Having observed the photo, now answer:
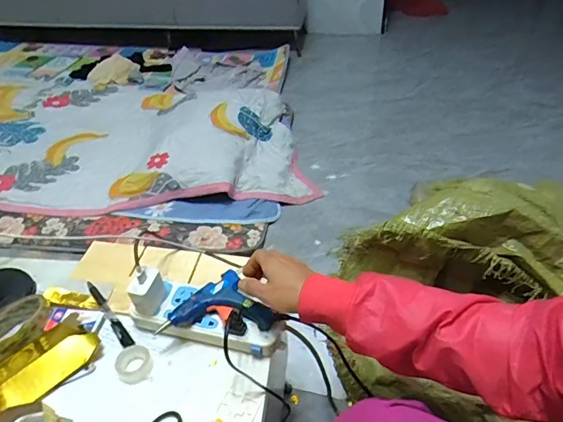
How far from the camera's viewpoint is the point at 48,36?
2.214 metres

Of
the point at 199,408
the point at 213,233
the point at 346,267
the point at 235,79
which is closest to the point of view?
the point at 199,408

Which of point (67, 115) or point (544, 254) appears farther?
point (67, 115)

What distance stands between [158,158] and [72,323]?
77.4 centimetres

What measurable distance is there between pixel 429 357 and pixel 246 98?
1.216m

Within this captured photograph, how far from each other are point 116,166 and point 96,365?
88.3cm

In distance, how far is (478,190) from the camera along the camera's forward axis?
2.020ft

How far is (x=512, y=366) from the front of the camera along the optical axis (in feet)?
1.178

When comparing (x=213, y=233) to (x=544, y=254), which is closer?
(x=544, y=254)

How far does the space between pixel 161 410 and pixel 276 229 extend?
0.753m

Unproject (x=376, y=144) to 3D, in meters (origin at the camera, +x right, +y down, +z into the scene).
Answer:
(0.346, -0.245, 1.556)

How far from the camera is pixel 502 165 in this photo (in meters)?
1.506

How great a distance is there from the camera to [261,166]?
4.399 ft

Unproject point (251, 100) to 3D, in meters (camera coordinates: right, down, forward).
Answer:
(-0.100, -0.378, 1.477)

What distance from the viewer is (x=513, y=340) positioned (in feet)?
1.226

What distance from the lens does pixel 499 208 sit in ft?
1.928

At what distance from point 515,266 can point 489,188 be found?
0.119 m

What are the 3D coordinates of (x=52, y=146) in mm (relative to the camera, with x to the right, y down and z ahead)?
(-771, -219, 1496)

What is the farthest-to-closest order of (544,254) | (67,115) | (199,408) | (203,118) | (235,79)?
(235,79) > (67,115) > (203,118) > (544,254) > (199,408)

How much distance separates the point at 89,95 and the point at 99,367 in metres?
1.425

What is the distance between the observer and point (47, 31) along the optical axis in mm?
2210

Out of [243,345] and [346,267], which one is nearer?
[243,345]

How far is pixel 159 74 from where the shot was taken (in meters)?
1.911
